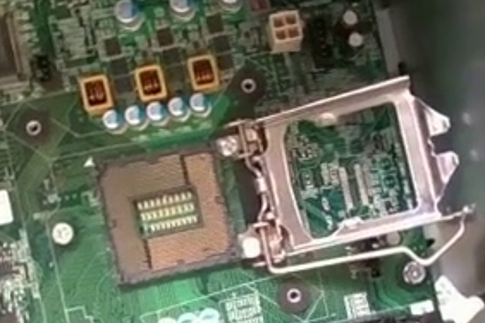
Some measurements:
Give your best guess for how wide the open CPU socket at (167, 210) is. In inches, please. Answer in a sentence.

The real width of the open CPU socket at (167, 210) is roughly 1.6 inches.

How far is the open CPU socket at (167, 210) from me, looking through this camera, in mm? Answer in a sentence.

From the viewpoint of this photo, the open CPU socket at (167, 210) is 235 millimeters away.

